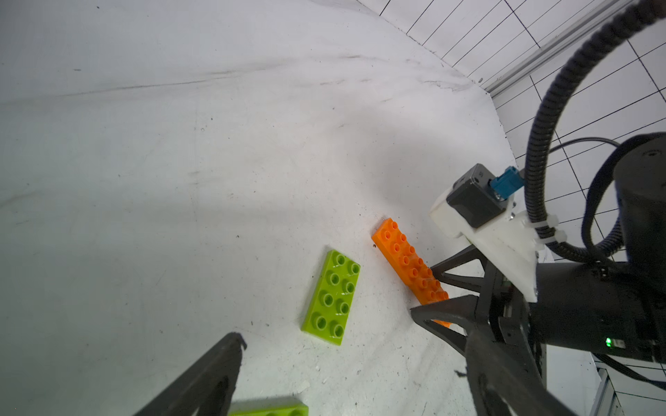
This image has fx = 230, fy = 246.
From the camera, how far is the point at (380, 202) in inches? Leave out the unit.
10.5
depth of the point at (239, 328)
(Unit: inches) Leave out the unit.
5.9
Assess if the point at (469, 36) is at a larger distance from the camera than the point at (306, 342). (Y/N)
Y
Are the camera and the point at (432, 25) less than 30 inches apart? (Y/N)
Y
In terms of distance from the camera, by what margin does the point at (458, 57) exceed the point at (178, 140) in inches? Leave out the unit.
16.3
